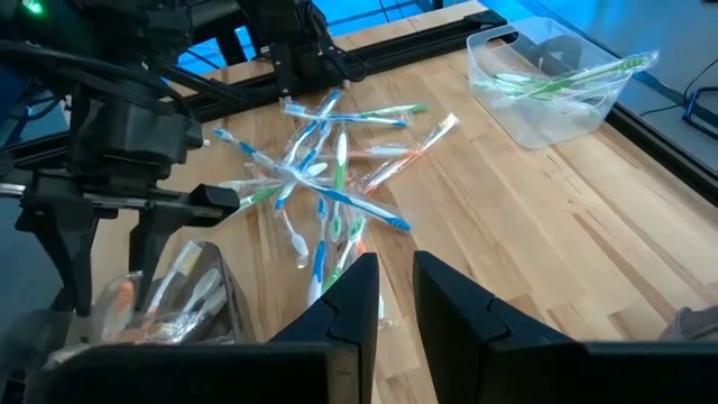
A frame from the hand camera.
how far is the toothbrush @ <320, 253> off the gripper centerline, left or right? Left by 63 millimetres
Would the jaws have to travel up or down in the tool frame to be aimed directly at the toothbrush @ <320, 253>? Down
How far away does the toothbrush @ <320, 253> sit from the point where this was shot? About 411 millimetres
